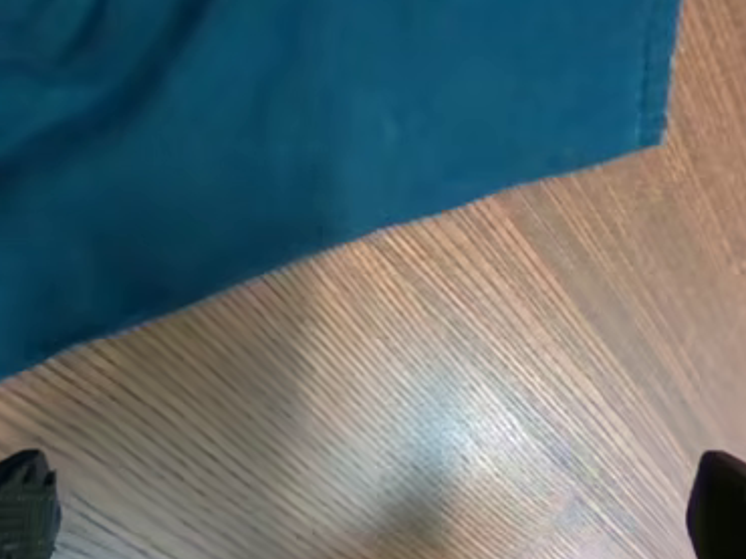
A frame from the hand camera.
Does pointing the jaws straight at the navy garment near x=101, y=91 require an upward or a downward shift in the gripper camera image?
Up.
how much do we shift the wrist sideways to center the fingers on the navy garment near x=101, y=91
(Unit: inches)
Left by 1.7 inches.
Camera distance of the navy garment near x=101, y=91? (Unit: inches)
4.2 inches.
